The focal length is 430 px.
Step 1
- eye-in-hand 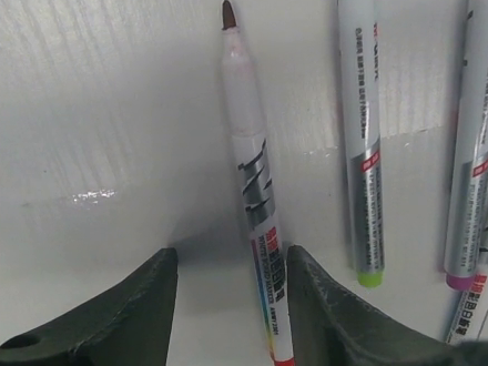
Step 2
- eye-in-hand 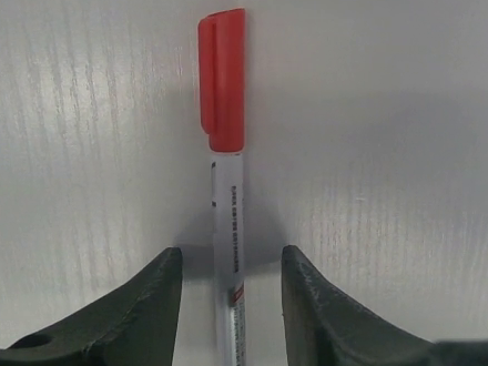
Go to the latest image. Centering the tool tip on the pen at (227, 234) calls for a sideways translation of 1 millimetre to the left.
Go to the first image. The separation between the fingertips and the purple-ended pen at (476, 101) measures 90 millimetres.
